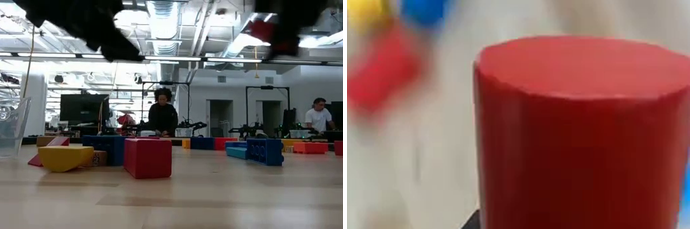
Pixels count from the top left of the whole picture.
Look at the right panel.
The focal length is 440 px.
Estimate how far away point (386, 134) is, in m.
0.32
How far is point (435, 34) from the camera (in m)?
0.33
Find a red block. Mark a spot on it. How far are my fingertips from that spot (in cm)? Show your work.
Where the fingertips would meet: at (555, 228), depth ≈ 10.9 cm
Red block: at (585, 201), depth ≈ 5.6 cm
Forward = object depth - fingertip depth = 5.6 - 10.9 = -5.3 cm
Right of the fingertips ≈ -0.1 cm
Down from the fingertips ≈ -1.2 cm
Straight-line distance = √(forward² + right² + down²) = √((-5.3)² + (-0.1)² + (-1.2)²) = 5.4 cm
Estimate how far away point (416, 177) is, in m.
0.30
